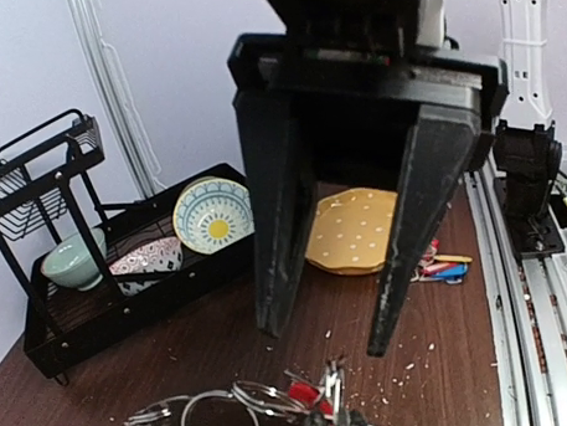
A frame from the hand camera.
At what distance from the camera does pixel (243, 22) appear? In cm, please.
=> 70.5 cm
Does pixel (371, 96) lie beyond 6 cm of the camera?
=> yes
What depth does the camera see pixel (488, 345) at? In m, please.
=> 0.374 m
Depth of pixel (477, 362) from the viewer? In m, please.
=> 0.363 m
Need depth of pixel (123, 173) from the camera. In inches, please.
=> 36.0 in
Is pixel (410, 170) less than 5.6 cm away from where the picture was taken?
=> no
